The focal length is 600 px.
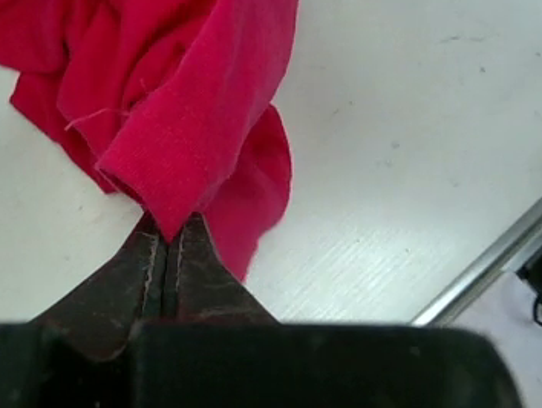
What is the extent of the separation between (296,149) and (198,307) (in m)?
0.387

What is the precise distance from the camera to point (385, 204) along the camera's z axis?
1.564 ft

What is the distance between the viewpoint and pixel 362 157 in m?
0.477

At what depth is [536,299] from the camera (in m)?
0.488

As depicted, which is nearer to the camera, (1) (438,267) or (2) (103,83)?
(2) (103,83)

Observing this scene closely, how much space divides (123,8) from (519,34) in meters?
0.325

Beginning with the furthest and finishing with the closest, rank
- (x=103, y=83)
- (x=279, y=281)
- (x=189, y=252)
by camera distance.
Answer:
(x=279, y=281)
(x=103, y=83)
(x=189, y=252)

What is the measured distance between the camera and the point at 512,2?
0.512 metres

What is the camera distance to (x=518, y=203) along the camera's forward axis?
496 mm

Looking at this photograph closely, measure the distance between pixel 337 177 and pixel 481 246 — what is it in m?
0.123

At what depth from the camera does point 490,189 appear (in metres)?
0.493

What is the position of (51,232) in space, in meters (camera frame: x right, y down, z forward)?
(-0.161, 0.021, 0.429)

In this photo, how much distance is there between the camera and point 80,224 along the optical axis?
43.3 centimetres

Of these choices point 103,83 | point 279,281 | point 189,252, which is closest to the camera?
point 189,252

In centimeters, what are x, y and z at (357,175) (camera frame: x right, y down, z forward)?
(6.5, -2.3, 47.5)

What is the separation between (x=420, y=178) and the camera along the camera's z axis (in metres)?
0.483

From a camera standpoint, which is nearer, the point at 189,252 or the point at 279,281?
the point at 189,252

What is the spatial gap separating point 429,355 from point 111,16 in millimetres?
421

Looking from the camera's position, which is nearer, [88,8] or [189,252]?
[189,252]

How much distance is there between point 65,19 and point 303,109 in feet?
0.633

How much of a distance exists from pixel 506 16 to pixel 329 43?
15.2 centimetres

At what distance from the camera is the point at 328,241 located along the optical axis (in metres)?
0.466

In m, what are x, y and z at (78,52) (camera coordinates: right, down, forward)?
(-0.136, -0.107, 0.407)
